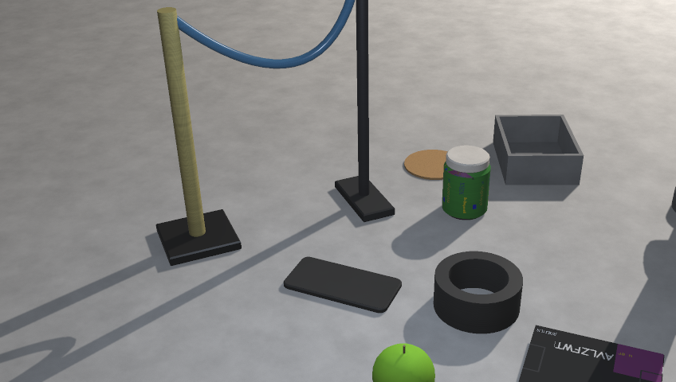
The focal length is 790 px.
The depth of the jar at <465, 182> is 3.9 feet.
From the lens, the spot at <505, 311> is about 3.2 feet away.
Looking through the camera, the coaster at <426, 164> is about 4.5 feet away.
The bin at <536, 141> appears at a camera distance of 4.7 feet.
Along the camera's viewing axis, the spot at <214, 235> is 3.8 feet out.
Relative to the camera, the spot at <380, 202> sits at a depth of 4.1 feet.
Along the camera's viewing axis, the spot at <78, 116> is 5.2 feet out.
